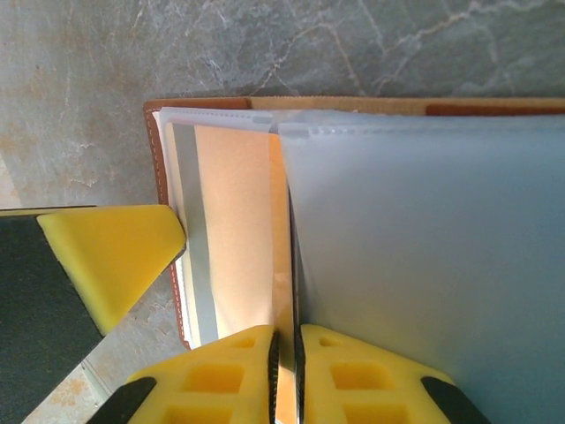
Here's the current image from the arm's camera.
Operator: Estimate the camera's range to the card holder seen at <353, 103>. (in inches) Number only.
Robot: 2.6
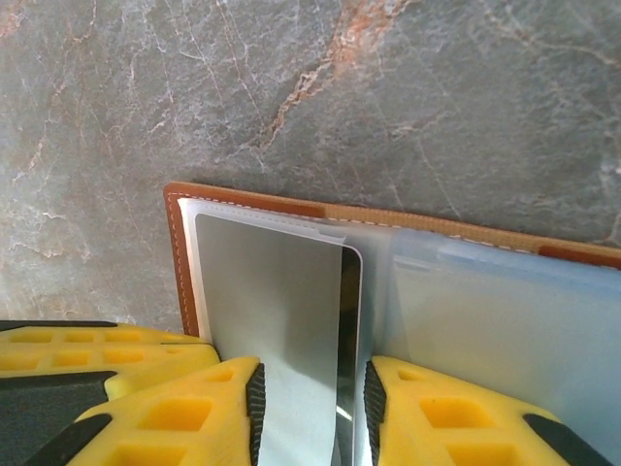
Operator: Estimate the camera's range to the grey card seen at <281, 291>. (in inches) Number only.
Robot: 3.9
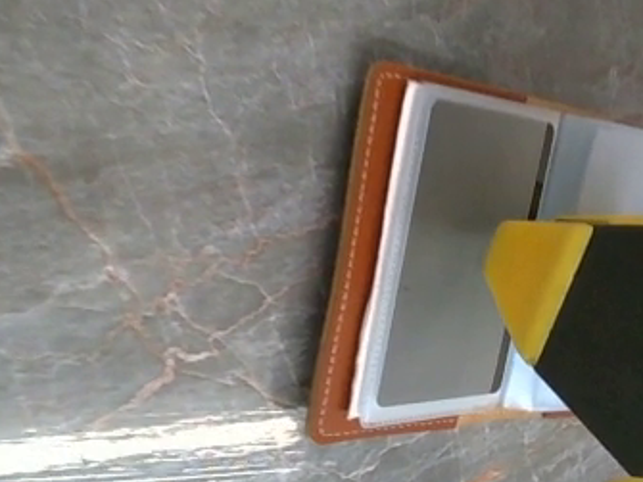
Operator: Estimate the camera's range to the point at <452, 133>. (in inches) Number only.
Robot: 8.2
